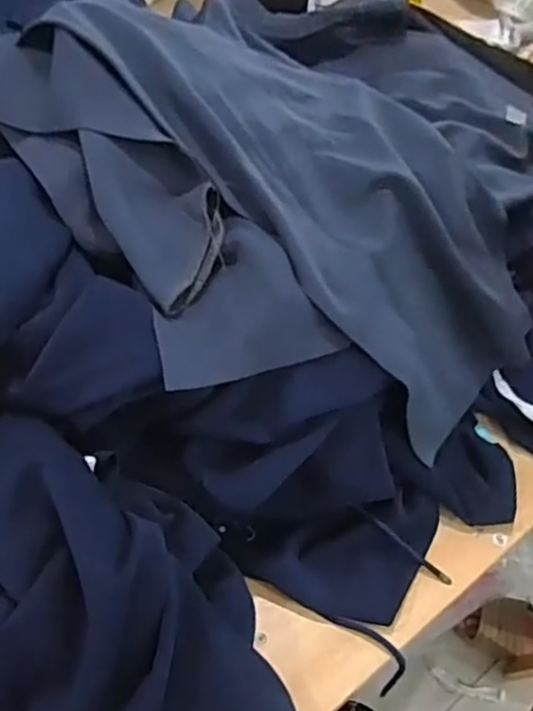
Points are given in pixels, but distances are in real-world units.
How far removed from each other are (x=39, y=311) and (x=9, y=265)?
3.3 centimetres

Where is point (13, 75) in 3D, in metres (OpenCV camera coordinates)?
(-0.180, -0.193, 0.528)

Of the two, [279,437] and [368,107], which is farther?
[368,107]

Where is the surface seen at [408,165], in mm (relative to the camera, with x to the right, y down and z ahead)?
(114, -148, 587)

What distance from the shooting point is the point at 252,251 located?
490 mm

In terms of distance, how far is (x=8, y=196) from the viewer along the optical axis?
0.475 metres

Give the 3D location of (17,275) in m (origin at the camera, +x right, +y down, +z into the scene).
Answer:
(-0.162, -0.048, 0.460)

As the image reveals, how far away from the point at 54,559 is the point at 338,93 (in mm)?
441

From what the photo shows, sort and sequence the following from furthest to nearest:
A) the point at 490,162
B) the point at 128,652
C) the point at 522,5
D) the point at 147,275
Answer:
the point at 522,5 > the point at 490,162 > the point at 147,275 > the point at 128,652

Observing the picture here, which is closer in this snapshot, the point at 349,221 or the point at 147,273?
the point at 147,273

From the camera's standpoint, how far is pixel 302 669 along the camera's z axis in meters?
0.468

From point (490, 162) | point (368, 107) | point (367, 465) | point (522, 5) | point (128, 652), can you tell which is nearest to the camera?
point (128, 652)

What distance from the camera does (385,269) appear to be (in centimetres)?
52.6

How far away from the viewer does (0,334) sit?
454mm

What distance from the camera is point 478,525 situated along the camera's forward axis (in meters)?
0.543

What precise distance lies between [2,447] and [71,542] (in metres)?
0.086

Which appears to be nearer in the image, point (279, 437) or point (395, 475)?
point (279, 437)

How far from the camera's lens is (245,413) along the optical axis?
0.474 m

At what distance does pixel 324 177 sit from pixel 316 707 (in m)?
0.389

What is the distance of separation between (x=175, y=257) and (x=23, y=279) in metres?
0.100

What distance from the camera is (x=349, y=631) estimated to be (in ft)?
1.595

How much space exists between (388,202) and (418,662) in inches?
37.20

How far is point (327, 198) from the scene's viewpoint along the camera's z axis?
1.769ft
